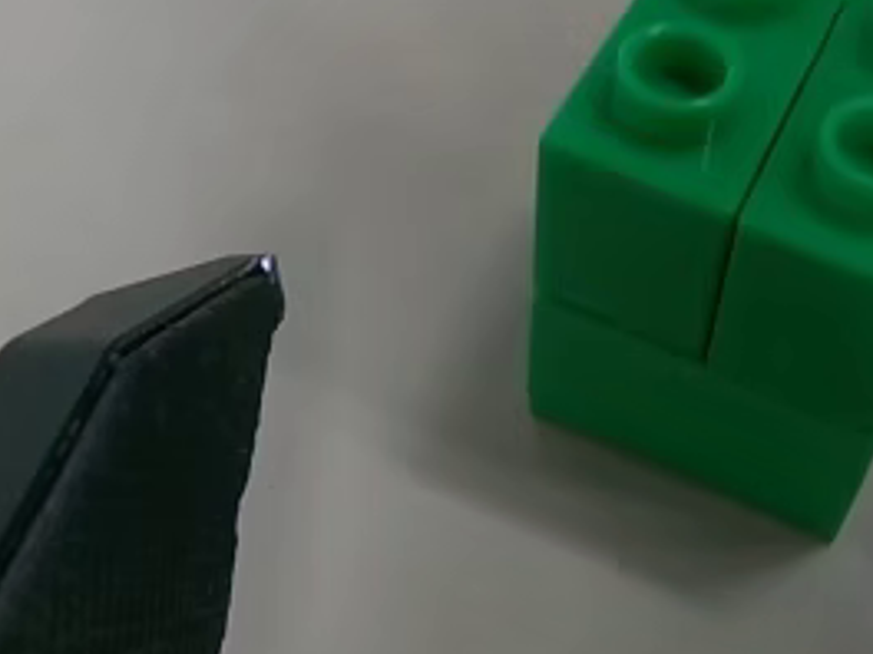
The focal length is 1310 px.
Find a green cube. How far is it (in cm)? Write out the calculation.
Location: (653, 156)
Edge pixels: (583, 78), (768, 151)
Span in the image = √((768 - 583)² + (151 - 78)²) = 199 px
Physical span ≈ 1.5 cm
Distance = focal length · physical span / span in the image = 1310 · 1.5 / 199 = 9.9 cm
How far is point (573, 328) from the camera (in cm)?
10.7
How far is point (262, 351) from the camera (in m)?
0.10
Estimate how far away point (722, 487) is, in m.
0.12
